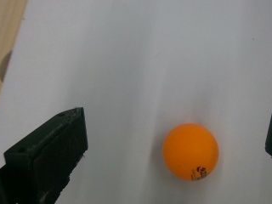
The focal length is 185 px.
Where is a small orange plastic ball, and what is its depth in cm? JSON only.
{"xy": [189, 151], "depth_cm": 11.9}
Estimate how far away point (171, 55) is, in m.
0.173
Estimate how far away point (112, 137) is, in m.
0.167
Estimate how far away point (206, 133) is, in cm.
12.7
